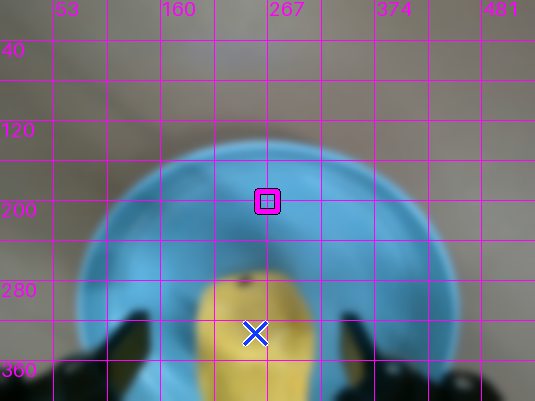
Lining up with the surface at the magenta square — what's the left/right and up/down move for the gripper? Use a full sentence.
Depth aside, aligning with the surface at the magenta square needs a move of 0.01m to the right and 0.06m up.

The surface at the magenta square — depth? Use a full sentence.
The surface at the magenta square lies at roughly 0.17m from the camera.

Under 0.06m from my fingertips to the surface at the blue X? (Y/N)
Y

